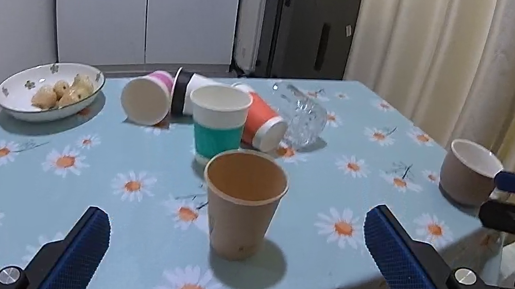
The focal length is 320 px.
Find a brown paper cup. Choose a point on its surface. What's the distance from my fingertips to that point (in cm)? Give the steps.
Where the fingertips would meet: at (239, 205), depth ≈ 13.1 cm
Brown paper cup: at (247, 185), depth ≈ 29.7 cm
Ahead = object depth - fingertip depth = 29.7 - 13.1 = 16.6 cm
Right of the fingertips ≈ 0.8 cm
Down from the fingertips ≈ 2.5 cm
Straight-line distance = sqrt(ahead^2 + right^2 + down^2) = sqrt(16.6^2 + 0.8^2 + 2.5^2) = 16.8 cm
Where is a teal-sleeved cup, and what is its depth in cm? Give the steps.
Position in the image: (224, 129)
Edge pixels: (193, 125), (245, 121)
Size in pixels = sqrt((245 - 193)^2 + (125 - 121)^2) = 52 px
Actual size ≈ 6.2 cm
Depth = focal length * actual size / size in pixels = 320 * 6.2 / 52 = 38.2 cm
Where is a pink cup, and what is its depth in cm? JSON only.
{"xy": [147, 96], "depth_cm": 46.3}
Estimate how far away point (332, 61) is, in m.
1.451
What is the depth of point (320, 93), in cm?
68.4
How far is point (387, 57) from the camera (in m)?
1.244
